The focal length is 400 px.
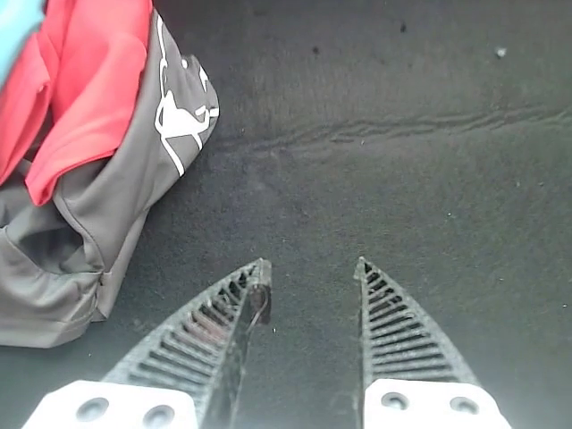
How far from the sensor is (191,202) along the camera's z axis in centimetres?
31.3

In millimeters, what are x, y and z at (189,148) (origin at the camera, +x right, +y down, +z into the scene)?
(-67, -44, 295)

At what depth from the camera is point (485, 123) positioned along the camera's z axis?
37.5 cm

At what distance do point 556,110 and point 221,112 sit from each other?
0.321 m

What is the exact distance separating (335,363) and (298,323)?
0.040 metres

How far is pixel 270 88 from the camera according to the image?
34.5cm

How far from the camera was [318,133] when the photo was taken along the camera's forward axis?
1.130 ft

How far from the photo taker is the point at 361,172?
13.54 inches

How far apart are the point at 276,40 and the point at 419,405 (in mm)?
337

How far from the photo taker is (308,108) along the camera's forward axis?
348 millimetres

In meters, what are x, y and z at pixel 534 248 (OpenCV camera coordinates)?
(0.221, 0.034, 0.358)

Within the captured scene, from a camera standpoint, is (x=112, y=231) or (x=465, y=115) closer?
(x=112, y=231)

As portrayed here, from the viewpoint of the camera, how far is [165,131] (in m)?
0.271

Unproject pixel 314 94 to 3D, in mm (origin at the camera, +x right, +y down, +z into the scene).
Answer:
(28, -100, 351)

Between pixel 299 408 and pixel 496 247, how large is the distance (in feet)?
0.697

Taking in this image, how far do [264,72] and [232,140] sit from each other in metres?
0.068

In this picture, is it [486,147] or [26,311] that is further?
[486,147]

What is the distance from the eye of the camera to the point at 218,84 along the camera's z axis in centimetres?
33.8

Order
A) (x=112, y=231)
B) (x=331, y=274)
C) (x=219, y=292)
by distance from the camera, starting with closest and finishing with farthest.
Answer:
1. (x=219, y=292)
2. (x=112, y=231)
3. (x=331, y=274)

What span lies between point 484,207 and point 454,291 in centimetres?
8.1

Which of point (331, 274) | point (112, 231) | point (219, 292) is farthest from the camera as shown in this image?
point (331, 274)

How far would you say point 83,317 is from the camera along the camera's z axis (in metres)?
0.259
